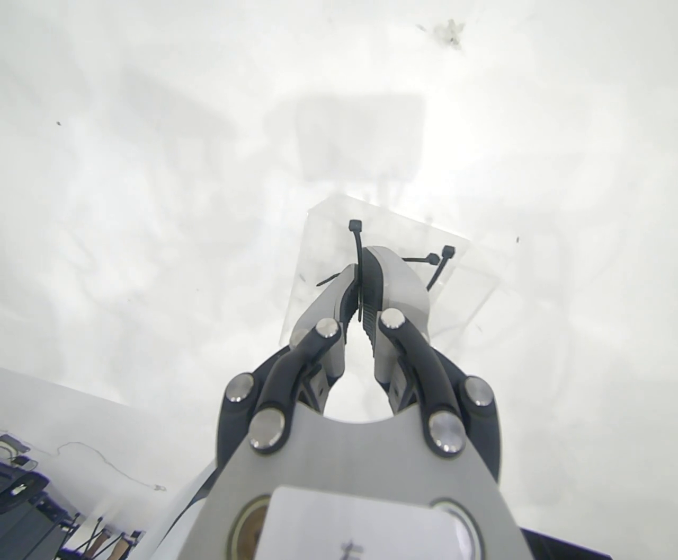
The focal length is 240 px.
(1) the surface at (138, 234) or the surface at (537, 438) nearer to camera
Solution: I'd say the surface at (138, 234).
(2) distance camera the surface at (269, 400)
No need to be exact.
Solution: It's about 7 cm away.
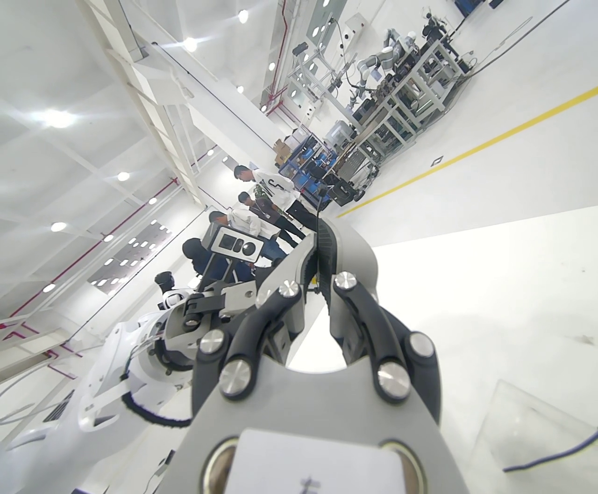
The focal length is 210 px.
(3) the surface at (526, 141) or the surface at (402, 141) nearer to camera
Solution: I'd say the surface at (526, 141).
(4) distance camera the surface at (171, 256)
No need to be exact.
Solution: It's about 603 cm away.
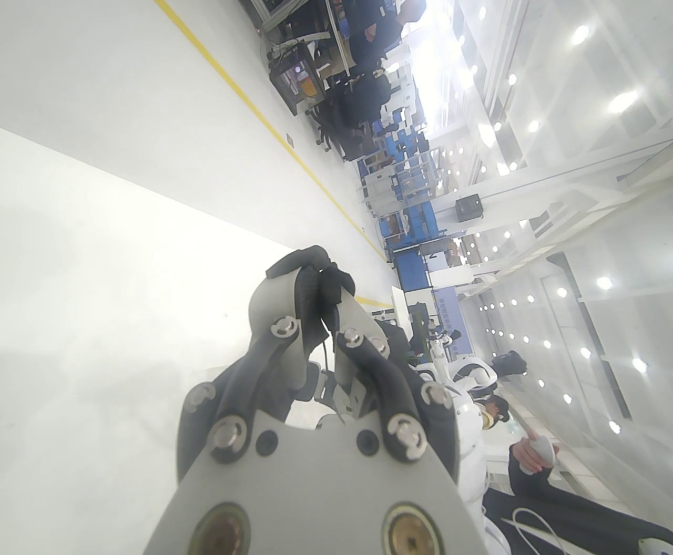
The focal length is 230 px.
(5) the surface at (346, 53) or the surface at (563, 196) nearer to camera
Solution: I'd say the surface at (346, 53).
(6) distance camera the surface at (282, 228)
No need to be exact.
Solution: It's about 207 cm away.
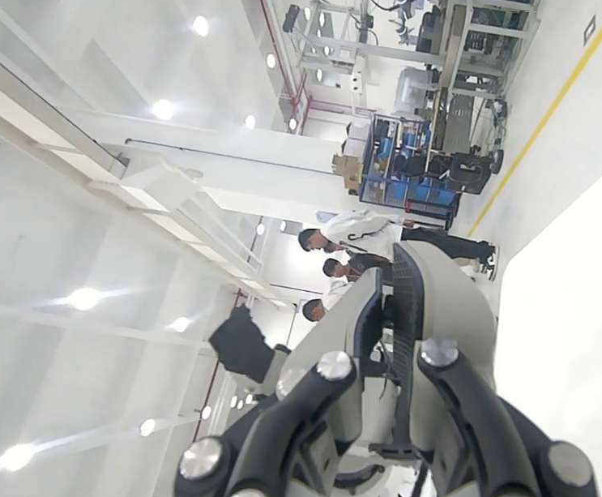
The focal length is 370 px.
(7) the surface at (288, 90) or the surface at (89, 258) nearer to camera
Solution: I'd say the surface at (89, 258).
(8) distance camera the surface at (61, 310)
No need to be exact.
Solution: It's about 677 cm away.
